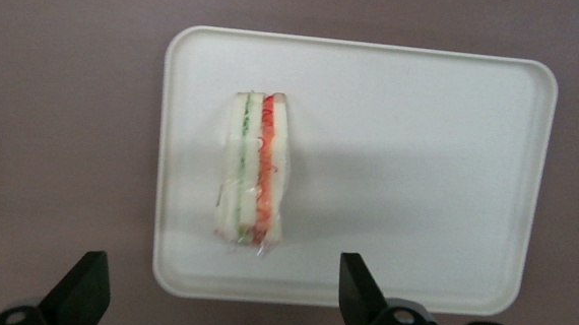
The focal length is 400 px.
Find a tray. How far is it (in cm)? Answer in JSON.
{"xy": [416, 156], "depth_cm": 39.4}
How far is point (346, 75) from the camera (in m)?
0.380
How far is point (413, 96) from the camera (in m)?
0.386
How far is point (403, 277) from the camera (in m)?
0.411
